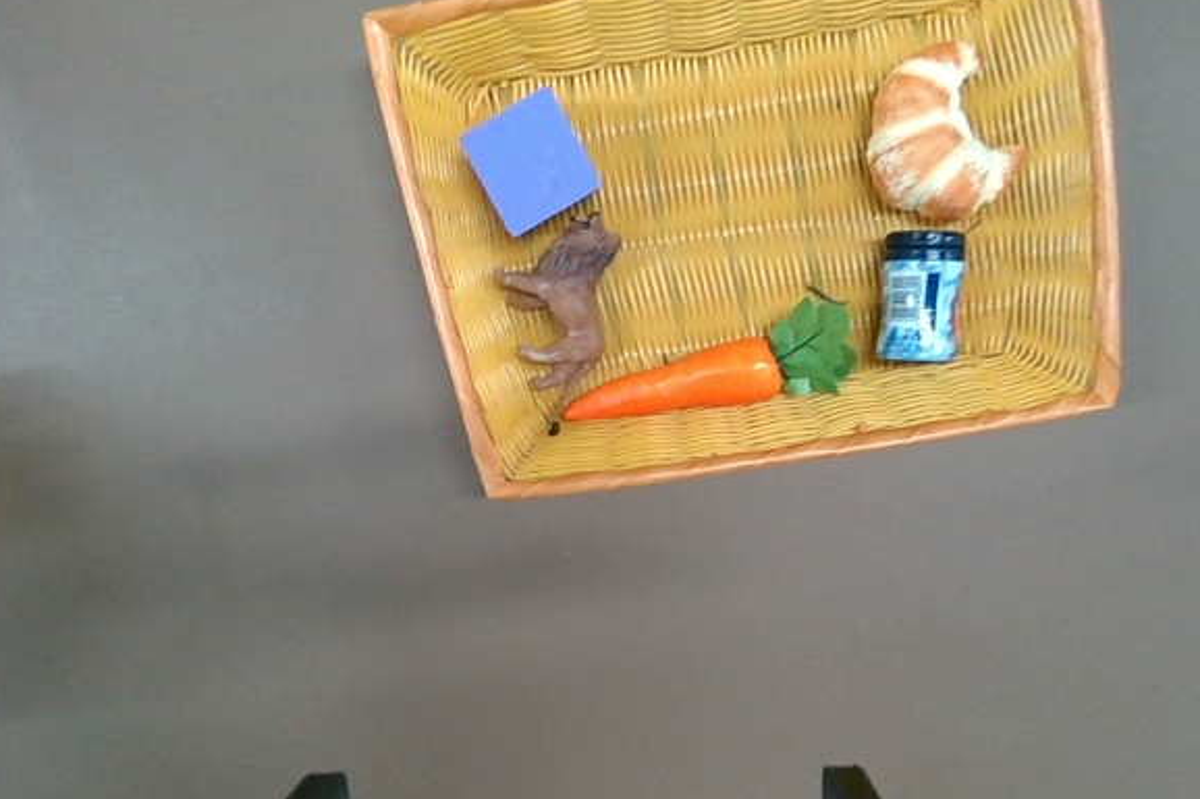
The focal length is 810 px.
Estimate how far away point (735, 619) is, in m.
0.575
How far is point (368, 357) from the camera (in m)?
0.538
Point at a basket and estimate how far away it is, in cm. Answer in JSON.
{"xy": [717, 102], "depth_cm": 49.5}
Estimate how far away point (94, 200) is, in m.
0.519
